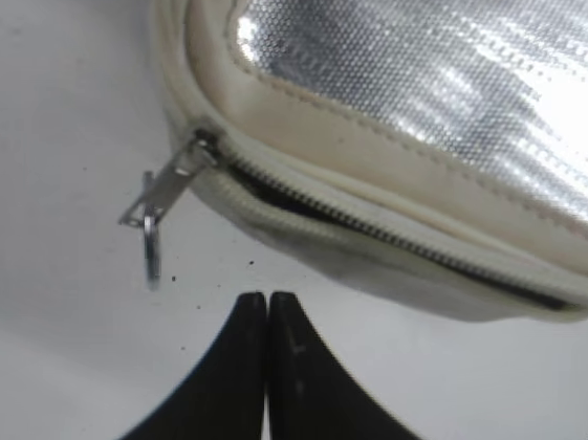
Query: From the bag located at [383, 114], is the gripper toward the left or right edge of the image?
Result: left
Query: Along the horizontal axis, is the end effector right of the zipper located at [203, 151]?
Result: yes
